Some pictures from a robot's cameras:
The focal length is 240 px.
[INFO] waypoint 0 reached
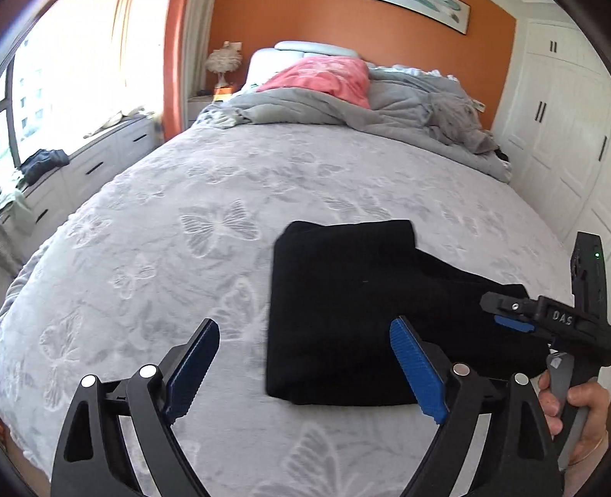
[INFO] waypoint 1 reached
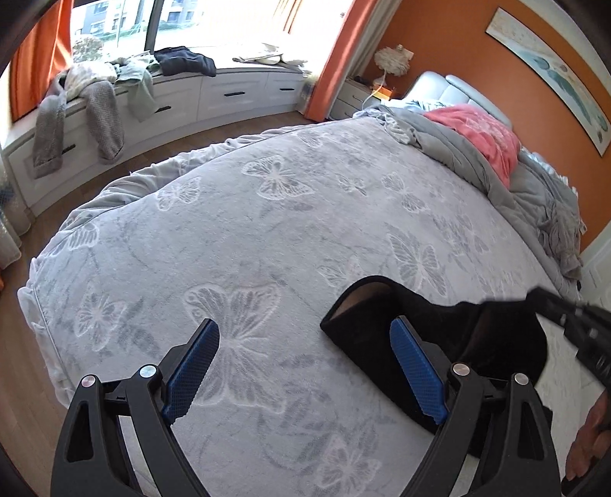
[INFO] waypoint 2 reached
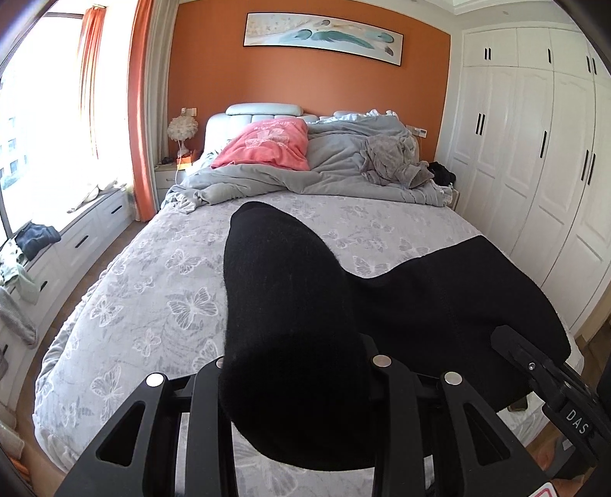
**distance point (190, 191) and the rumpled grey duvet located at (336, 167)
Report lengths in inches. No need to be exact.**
35

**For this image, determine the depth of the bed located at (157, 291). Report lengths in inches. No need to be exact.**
22

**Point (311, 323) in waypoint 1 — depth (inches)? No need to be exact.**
9

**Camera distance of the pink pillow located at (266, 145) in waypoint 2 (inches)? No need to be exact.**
51

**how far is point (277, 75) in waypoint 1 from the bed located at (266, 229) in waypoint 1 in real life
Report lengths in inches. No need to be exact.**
56

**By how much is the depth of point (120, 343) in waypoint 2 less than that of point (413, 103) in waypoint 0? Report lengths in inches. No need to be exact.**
29

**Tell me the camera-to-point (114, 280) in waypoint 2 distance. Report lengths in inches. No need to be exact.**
22

